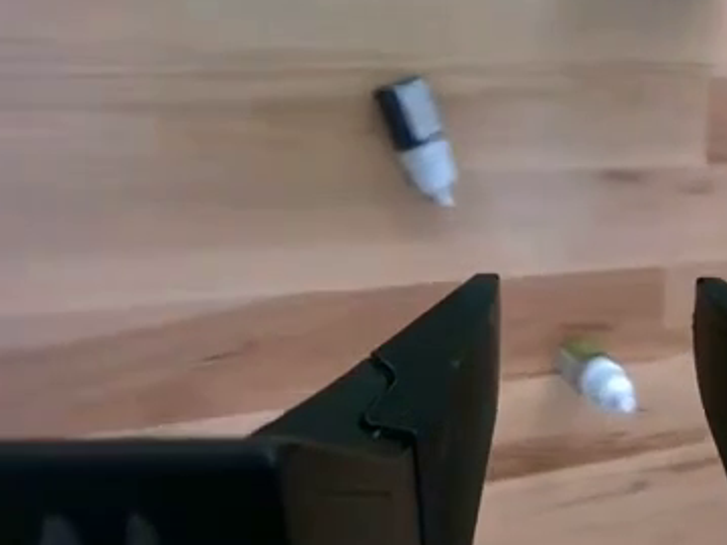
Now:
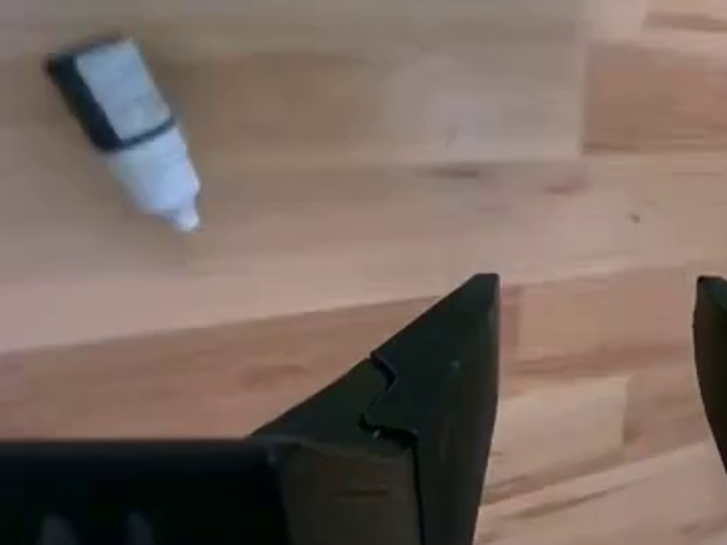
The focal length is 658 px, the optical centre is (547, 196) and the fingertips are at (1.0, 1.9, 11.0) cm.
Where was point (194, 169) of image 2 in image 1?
[453, 165]
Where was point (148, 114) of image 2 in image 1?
[429, 126]
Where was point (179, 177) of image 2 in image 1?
[443, 169]
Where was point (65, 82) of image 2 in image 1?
[385, 102]
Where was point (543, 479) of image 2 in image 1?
[684, 436]
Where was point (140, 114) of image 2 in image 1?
[425, 125]
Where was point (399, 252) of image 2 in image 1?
[578, 234]
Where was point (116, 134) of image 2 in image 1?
[410, 138]
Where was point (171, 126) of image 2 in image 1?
[441, 135]
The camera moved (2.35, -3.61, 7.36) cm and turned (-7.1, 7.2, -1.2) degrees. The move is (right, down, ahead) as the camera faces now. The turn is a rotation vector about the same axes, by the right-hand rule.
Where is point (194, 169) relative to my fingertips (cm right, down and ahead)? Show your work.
Same point in image 1: (453, 165)
Lens distortion: small
Corrected for the turn = (453, 165) rotated by (7.1, -7.2, 1.2) degrees = (366, 77)
Disparity in x = 366 − 194 = 172 px
Pixels from centre = 366 − 547 = -181 px
Depth = (focal length × move right − pixels from centre × move ahead) ÷ disparity = (658 × 2.35 − (-181) × 7.36) ÷ 172 = (1546.3 − (-1332.16)) ÷ 172 = 2878.46 ÷ 172 = 16.7 cm
Right of the camera = (x − centre x) × depth ÷ focal length = (194 − 547) × 16.7 ÷ 658 = -9.0 cm
Down from the camera = (y − centre y) × depth ÷ focal length = (169 − 196) × 16.7 ÷ 658 = -0.7 cm
From the fingertips = (right, down, depth) − fingertips = (-9.0, -0.7, 16.7) − (1.0, 1.9, 11.0) = (-10.0, -2.6, 5.7) cm
If I closed now, would that point be between the fingertips? no
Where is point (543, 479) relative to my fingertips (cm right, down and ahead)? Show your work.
Same point in image 1: (684, 436)
Lens distortion: small
Corrected for the turn = (684, 436) rotated by (7.1, -7.2, 1.2) degrees = (592, 346)
Disparity in y = 346 − 479 = -133 px
Pixels from centre = 346 − 196 = 150 px
Depth = (focal length × move down − pixels from centre × move ahead) ÷ disparity = (658 × (-3.61) − 150 × 7.36) ÷ (-133) = (-2375.38 − 1104) ÷ (-133) = -3479.38 ÷ (-133) = 26.2 cm
Right of the camera = (x − centre x) × depth ÷ focal length = (543 − 547) × 26.2 ÷ 658 = -0.2 cm
Down from the camera = (y − centre y) × depth ÷ focal length = (479 − 196) × 26.2 ÷ 658 = 11.3 cm
From the fingertips = (right, down, depth) − fingertips = (-0.2, 11.3, 26.2) − (1.0, 1.9, 11.0) = (-1.2, 9.4, 15.2) cm
If I closed now, would that point be between the fingertips? no
